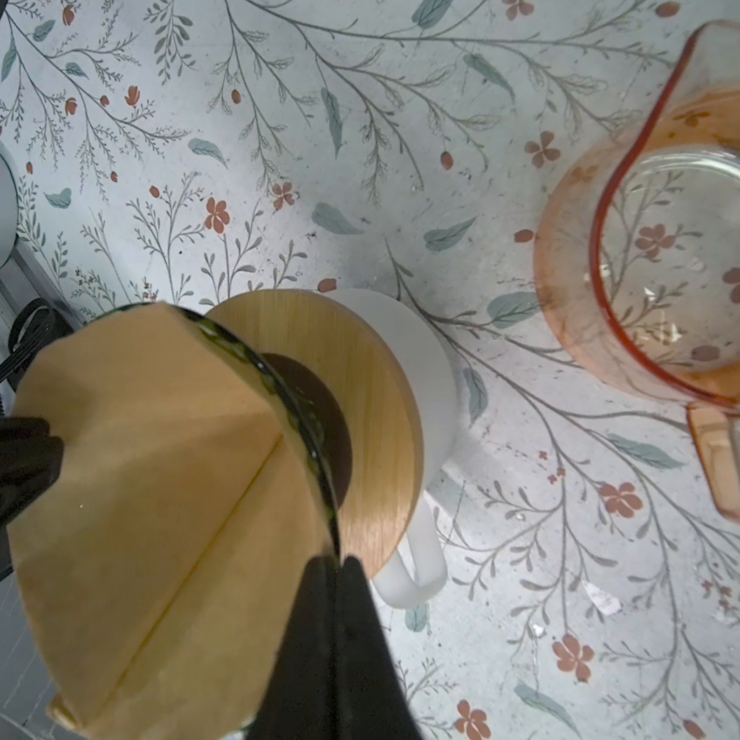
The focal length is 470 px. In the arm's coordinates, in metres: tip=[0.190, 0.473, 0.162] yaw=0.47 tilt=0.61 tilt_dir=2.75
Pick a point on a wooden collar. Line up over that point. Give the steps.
Wooden collar: at (371, 414)
Spot straight below the gripper: (406, 488)
Error right in the picture ≈ -0.011 m
Error up in the picture ≈ 0.021 m
Picture right, in the arm's axes = (cos(yaw), sin(yaw)) = (cos(0.47), sin(0.47)) = (0.892, 0.453)
Picture up, in the arm's axes = (-sin(yaw), cos(yaw)) = (-0.453, 0.892)
Move = error right · picture right + error up · picture up = -0.011 · (0.892, 0.453) + 0.021 · (-0.453, 0.892) = (-0.019, 0.014) m
Goal = tip + move = (0.190, 0.473) + (-0.019, 0.014) = (0.171, 0.487) m
Length of the move = √((-0.019)² + 0.014²) = 0.024 m
Lined up before the move (within 0.02 m)? 0.024 ≥ 0.02, so no
